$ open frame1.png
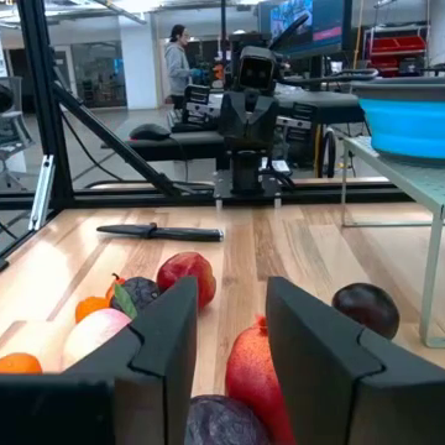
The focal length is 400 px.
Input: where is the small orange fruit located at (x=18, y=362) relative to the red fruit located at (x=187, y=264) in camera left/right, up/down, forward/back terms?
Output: Left by 13.4 cm / down by 7.1 cm / back by 8.9 cm
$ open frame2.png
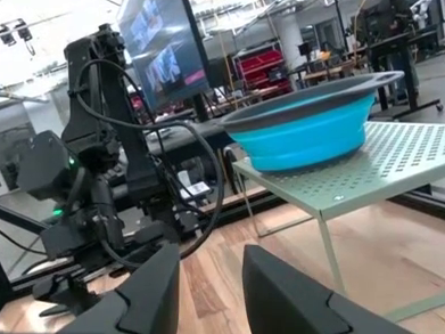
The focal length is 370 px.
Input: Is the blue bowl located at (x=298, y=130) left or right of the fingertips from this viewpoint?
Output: Right
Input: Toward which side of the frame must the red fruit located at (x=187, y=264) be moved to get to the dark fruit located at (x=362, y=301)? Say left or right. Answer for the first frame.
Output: Right
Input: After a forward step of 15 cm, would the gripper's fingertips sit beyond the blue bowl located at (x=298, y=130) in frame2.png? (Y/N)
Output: N
